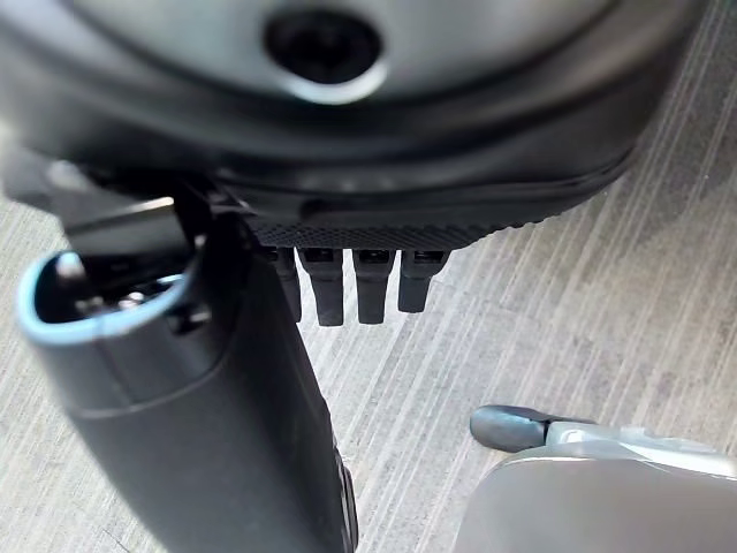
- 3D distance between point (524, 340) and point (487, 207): 54.9 cm
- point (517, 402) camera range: 54.5 cm
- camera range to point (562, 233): 56.4 cm
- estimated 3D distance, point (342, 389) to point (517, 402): 28.1 cm
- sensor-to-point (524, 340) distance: 55.5 cm
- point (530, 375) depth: 54.8 cm
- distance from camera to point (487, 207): 6.6 cm
